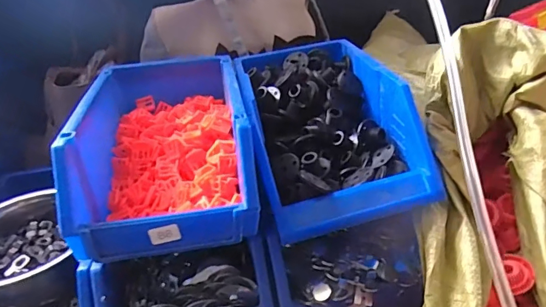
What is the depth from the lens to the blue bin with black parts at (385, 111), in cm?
61.0
